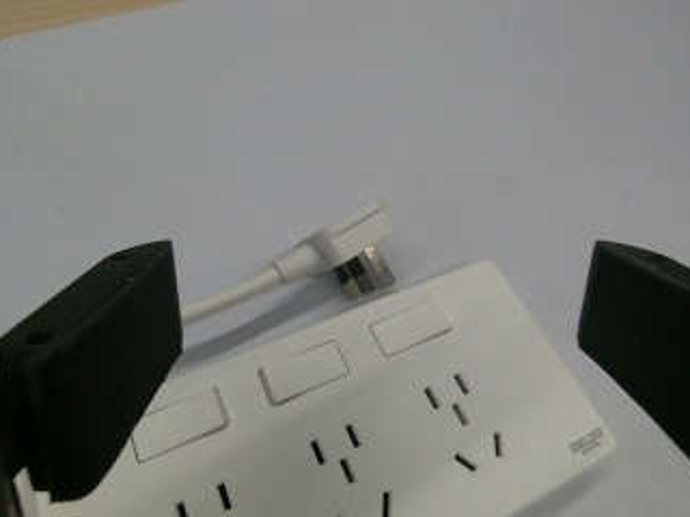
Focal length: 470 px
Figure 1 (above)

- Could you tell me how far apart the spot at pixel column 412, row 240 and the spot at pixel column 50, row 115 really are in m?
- 0.200 m
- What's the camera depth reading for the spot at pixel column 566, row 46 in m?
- 0.325 m
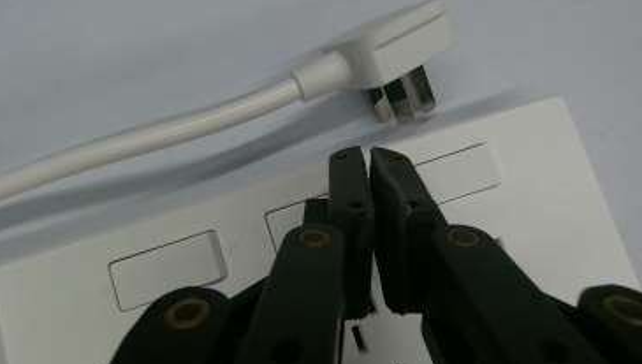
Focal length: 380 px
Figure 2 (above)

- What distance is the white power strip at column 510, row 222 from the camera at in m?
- 0.114 m
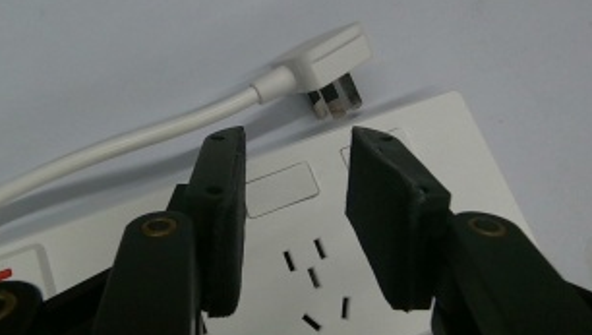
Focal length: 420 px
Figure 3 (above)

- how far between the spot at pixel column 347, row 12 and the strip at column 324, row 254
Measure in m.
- 0.126 m
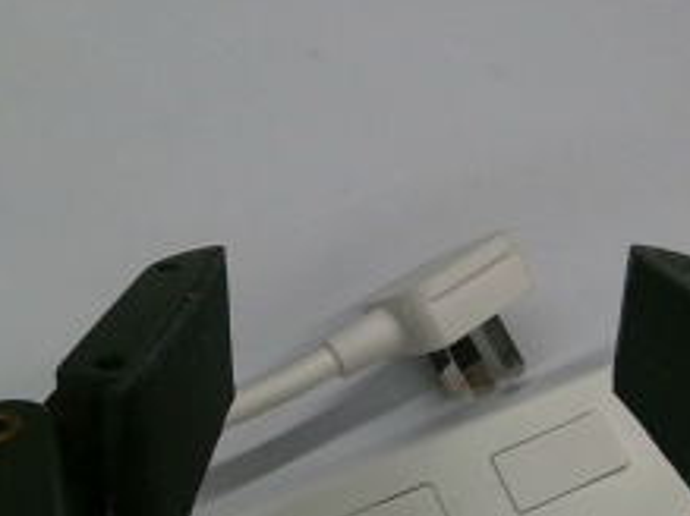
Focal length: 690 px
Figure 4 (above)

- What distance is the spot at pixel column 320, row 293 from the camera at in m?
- 0.195 m
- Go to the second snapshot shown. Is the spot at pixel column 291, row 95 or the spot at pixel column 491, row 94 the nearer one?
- the spot at pixel column 291, row 95
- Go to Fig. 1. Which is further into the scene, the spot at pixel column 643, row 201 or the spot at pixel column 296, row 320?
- the spot at pixel column 643, row 201
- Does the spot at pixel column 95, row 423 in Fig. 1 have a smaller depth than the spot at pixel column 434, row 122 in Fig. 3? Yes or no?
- yes
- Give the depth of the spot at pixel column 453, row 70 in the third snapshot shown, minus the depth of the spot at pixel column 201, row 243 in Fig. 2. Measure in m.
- 0.108 m
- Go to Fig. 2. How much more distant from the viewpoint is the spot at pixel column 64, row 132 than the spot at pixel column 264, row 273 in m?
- 0.026 m
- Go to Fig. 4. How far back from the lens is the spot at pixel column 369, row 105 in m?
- 0.232 m
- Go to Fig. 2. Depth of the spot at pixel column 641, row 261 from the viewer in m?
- 0.142 m
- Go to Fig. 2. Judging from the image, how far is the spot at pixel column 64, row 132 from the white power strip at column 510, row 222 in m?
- 0.151 m
